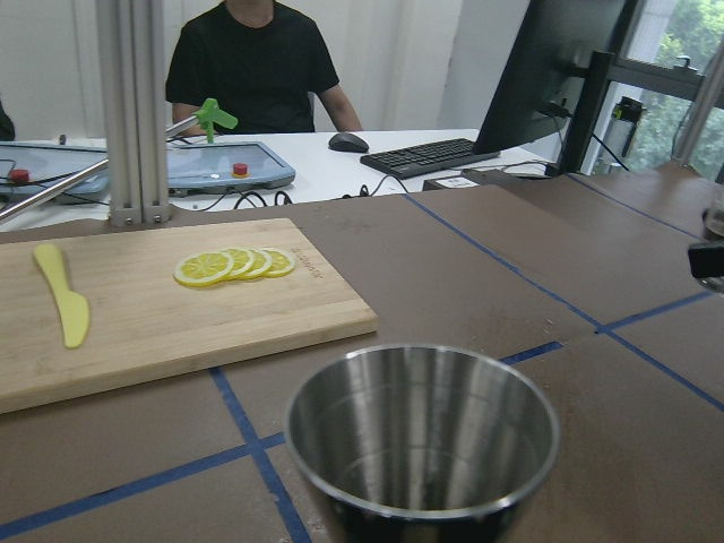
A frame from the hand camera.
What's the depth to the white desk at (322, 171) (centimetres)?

Approximately 121.1cm

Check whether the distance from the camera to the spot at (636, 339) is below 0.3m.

Nope

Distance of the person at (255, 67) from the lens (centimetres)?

Approximately 161.8cm

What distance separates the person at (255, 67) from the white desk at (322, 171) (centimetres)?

Approximately 61.8cm

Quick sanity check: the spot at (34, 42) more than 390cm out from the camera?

Nope

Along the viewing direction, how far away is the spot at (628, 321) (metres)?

Approximately 0.591m

